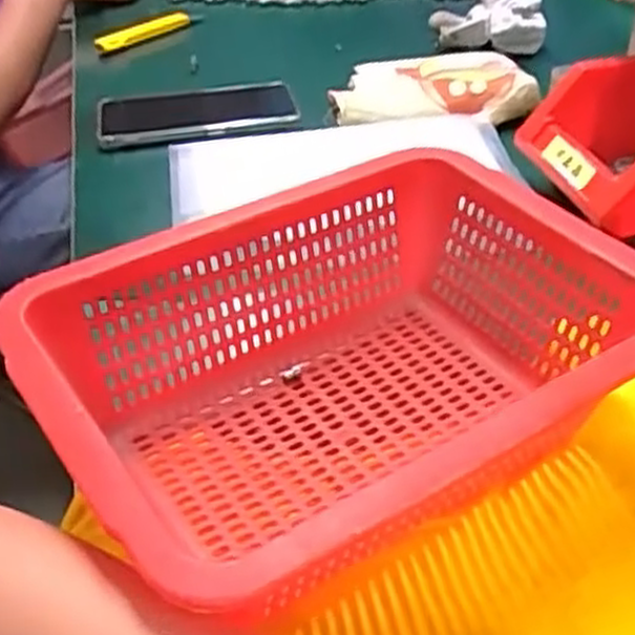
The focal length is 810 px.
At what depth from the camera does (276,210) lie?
415mm

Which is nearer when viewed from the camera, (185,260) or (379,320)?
(185,260)

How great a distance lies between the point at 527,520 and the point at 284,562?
0.493ft

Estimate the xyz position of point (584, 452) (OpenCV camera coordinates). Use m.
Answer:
(0.131, 0.067, 0.393)

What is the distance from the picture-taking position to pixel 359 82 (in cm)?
75.1

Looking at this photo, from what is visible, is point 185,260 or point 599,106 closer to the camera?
point 185,260

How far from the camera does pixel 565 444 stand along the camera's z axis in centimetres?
39.4

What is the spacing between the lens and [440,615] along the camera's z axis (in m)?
0.332

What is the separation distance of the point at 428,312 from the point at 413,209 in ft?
0.195

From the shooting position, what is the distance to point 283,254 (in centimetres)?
43.5

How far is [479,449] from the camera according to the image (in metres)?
0.288

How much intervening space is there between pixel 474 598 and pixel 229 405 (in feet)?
0.516

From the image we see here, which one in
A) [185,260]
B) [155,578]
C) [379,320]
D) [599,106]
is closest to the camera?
[155,578]

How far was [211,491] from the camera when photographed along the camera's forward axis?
377mm

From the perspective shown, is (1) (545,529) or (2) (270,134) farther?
(2) (270,134)

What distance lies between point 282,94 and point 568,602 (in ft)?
1.773

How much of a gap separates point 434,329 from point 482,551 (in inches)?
5.96

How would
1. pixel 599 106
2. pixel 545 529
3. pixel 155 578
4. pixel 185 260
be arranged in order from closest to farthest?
pixel 155 578
pixel 545 529
pixel 185 260
pixel 599 106

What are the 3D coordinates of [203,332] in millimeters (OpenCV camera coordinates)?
(-59, 9, 418)

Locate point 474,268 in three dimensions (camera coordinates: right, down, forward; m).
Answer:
(0.087, -0.026, 0.451)

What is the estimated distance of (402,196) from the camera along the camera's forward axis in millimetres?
464

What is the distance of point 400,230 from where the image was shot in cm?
47.3

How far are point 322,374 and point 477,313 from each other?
0.094 metres
